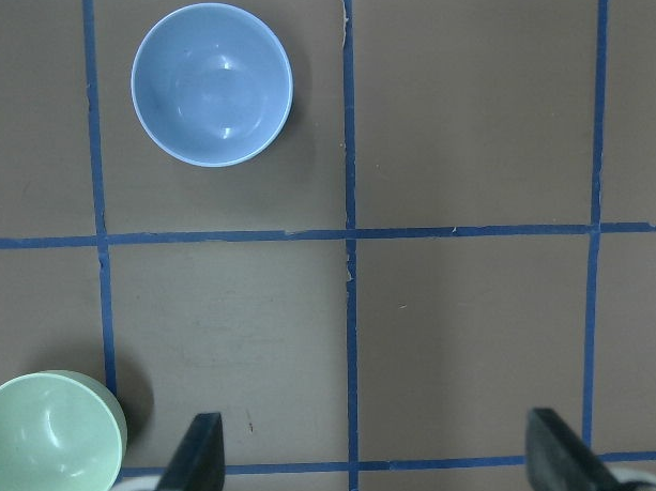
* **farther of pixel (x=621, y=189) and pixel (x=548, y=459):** Pixel (x=621, y=189)
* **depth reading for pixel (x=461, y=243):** 487mm
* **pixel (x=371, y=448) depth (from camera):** 508mm
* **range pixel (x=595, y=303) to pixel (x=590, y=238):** 66mm
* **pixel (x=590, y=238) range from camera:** 488mm
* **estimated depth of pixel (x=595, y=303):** 495mm
